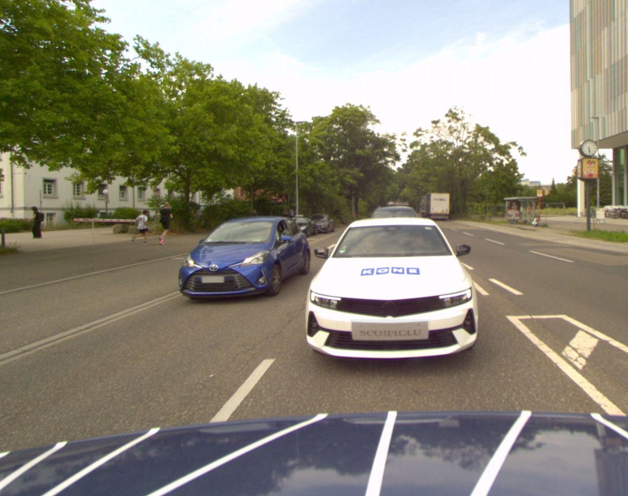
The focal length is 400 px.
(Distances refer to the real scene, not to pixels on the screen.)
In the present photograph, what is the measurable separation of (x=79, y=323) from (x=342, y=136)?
45027 millimetres

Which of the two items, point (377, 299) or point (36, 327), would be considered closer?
point (377, 299)

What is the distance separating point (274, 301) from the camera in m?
7.75

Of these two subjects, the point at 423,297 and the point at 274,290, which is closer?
the point at 423,297

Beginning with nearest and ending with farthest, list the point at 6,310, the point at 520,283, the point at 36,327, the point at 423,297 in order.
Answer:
the point at 423,297 → the point at 36,327 → the point at 520,283 → the point at 6,310

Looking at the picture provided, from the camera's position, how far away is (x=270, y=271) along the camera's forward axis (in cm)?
755

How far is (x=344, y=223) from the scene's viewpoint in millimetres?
43576

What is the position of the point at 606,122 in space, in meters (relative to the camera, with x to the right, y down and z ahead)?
(28.85, -12.24, 33.30)

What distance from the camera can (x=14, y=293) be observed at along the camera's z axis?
9890mm

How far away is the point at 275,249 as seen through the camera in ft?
26.7

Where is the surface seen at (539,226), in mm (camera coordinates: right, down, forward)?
(18731, -1690, 29738)

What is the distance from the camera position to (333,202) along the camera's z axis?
130ft

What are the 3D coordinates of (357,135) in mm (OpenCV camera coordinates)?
(5831, -14098, 48461)

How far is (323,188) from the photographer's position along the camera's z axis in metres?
32.3

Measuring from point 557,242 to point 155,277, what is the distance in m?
17.4

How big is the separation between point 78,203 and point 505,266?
1559 inches

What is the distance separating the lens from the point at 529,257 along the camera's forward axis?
1250 cm

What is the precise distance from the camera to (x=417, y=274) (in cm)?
434

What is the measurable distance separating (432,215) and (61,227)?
37.6 meters

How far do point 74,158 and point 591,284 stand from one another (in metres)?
14.0

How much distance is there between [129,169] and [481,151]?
4626 cm

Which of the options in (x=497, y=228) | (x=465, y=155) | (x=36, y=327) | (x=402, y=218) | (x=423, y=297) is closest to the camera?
(x=423, y=297)

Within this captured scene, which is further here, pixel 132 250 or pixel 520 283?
pixel 132 250
